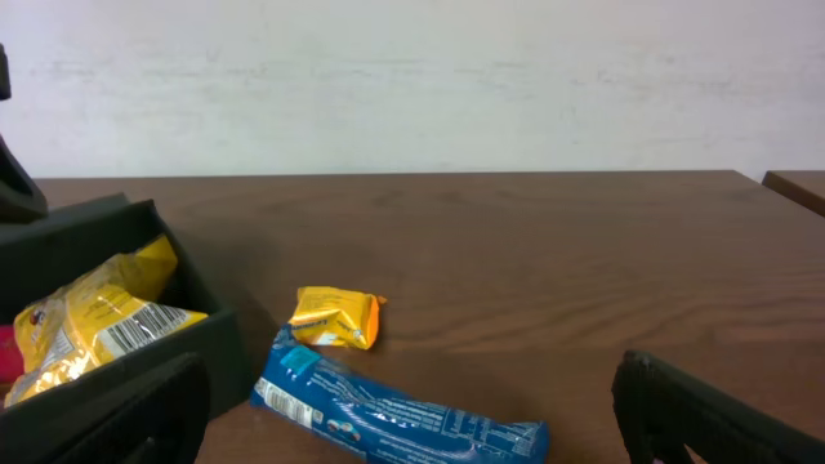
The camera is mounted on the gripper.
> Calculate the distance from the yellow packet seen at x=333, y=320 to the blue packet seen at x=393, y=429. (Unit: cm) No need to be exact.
11 centimetres
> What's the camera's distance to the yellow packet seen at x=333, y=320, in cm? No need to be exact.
31 centimetres
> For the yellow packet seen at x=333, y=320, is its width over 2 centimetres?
yes
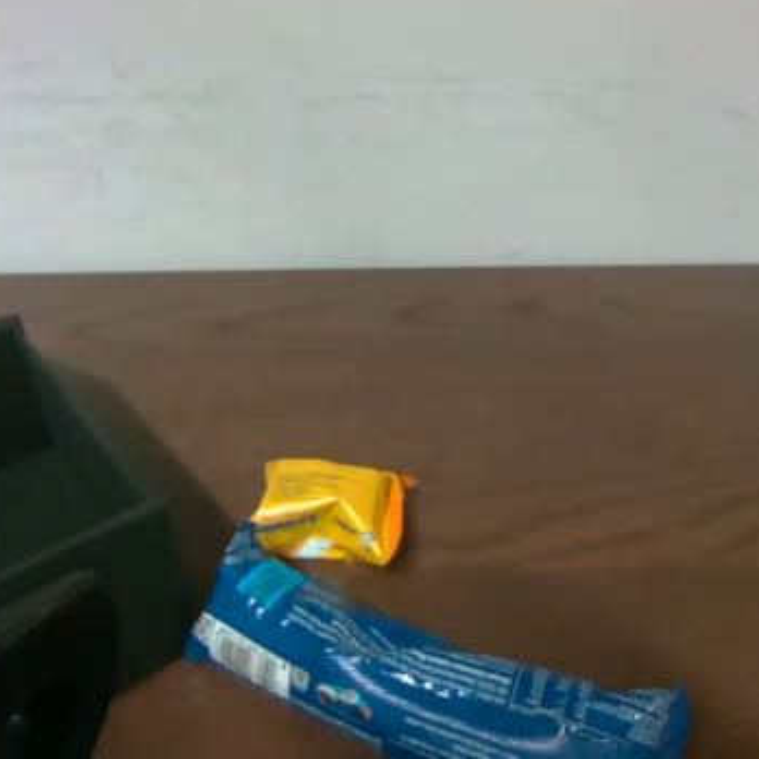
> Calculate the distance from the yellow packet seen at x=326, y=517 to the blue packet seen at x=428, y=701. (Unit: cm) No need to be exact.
11 centimetres
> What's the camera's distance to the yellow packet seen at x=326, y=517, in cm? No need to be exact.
31 centimetres
